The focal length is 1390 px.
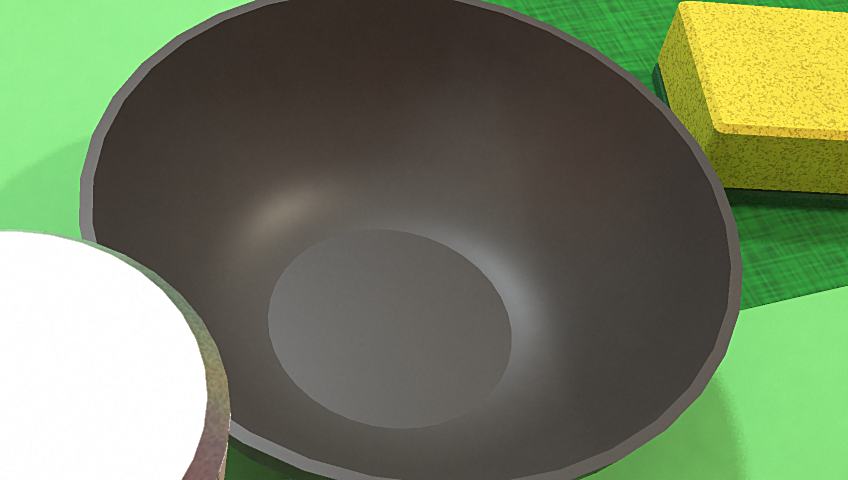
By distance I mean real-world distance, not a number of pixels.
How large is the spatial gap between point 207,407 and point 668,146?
0.18 meters

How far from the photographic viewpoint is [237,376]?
1.142 feet

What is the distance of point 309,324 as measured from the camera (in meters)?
0.37

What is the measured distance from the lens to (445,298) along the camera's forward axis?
1.247ft

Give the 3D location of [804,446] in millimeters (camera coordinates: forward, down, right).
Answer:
(373, 55, 102)

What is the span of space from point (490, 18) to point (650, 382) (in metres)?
0.11

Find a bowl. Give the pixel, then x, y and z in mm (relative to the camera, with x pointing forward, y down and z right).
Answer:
[422,236], at (393, -1, 0)

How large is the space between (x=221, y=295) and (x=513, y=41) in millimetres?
107

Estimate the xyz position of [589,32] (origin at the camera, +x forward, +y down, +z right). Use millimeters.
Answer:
(468, -70, 56)

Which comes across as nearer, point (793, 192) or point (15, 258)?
point (15, 258)

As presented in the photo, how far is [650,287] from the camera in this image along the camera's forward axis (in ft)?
1.19

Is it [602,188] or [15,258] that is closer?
[15,258]

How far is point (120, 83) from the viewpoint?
1.372 ft

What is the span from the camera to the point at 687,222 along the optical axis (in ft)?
1.18

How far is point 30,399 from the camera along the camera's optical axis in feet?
0.71

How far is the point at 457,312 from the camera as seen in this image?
0.38m

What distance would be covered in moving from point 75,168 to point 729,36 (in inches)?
7.85

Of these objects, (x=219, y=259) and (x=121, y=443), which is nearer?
(x=121, y=443)
